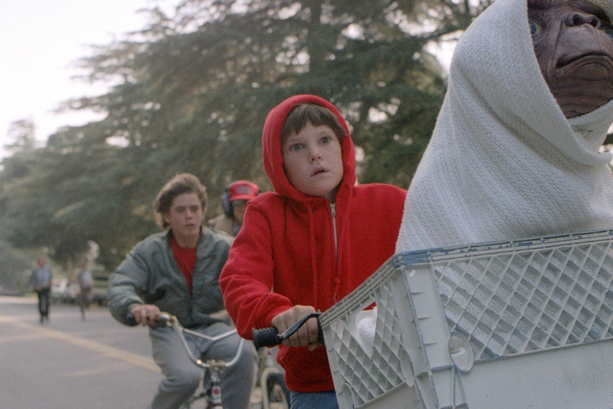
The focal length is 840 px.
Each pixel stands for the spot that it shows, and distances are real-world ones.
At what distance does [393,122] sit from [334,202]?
42.3 feet

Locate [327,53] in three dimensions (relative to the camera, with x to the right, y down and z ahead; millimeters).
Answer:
(436, -3068, 17025)

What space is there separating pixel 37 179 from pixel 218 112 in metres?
24.2

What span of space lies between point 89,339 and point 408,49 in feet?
30.8

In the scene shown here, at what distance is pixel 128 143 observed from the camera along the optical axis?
35027mm

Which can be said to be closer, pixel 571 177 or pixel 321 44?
pixel 571 177

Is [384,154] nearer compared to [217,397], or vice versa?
[217,397]

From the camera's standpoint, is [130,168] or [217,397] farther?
[130,168]

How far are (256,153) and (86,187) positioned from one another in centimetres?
1979

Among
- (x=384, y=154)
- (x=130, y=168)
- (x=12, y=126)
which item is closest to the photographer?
(x=384, y=154)

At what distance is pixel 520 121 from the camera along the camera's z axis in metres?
1.79

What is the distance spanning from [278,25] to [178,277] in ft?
48.0

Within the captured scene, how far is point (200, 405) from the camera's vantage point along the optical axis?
8.90 m

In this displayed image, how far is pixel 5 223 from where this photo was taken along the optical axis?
59.1 metres

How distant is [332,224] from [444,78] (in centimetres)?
1336

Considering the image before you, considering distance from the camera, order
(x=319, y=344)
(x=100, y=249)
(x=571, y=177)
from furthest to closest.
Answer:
(x=100, y=249) > (x=319, y=344) > (x=571, y=177)

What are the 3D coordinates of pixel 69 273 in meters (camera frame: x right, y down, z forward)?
(-14.87, 4.37, 53.40)

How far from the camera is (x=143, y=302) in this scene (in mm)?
5080

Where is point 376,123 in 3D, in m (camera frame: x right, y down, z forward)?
(1.32, -1.51, 15.66)

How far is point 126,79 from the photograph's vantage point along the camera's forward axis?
38.6m

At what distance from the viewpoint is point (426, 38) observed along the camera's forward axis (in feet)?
53.0

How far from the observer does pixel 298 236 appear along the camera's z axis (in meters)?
2.64

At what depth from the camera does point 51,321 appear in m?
28.0
